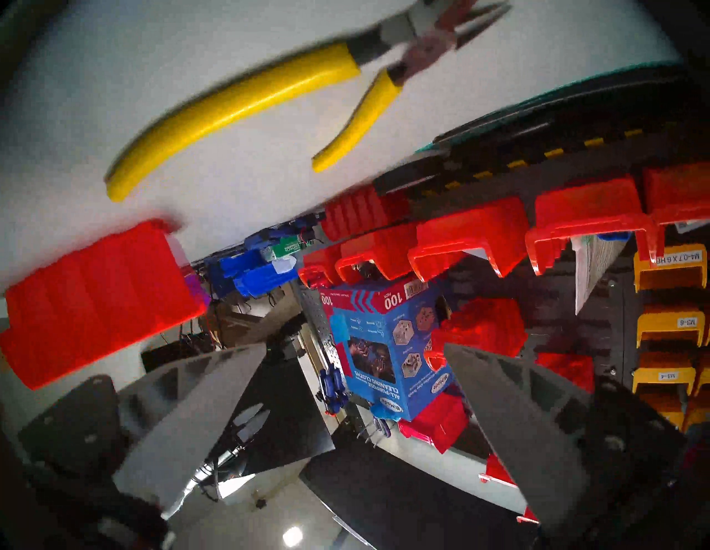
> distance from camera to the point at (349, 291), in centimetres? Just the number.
45.6
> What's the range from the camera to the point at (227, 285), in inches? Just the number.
42.9
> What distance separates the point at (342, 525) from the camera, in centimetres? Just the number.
76.5
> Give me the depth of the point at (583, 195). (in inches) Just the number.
7.5
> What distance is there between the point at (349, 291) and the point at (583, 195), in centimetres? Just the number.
34.1
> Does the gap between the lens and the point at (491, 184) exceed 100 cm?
no
